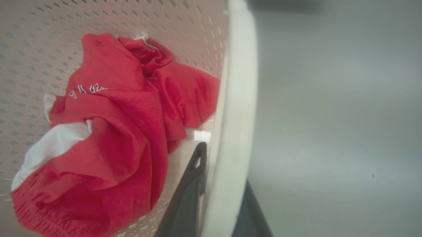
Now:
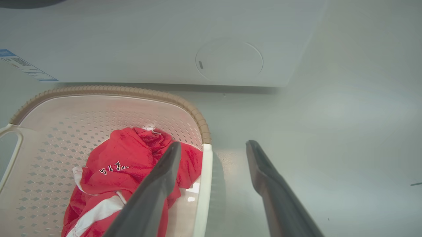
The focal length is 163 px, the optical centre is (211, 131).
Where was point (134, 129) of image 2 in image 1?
[118, 38]
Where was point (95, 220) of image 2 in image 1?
[49, 157]
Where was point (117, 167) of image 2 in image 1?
[91, 87]
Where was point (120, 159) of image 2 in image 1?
[98, 79]
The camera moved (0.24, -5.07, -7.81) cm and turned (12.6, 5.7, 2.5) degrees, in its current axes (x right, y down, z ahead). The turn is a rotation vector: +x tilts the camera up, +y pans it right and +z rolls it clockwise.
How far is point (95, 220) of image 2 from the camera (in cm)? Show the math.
In image 1: (49, 157)
Lens distortion: too large to triangulate
Depth by eye ≈ 16.9 cm
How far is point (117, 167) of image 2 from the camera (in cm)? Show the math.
In image 1: (91, 87)
Lens distortion: small
Corrected for the turn = (91, 87) rotated by (-12.6, -5.7, -2.5) degrees = (67, 128)
Disparity in x = 67 − 117 = -50 px
Pixels from centre = 67 − 211 = -144 px
Depth = (focal length × move right − pixels from centre × move ahead) / disparity = (163 × 0.24 − (-144) × (-7.81)) / (-50) = (39.12 − 1124.64) / (-50) = -1085.52 / (-50) = 21.7 cm
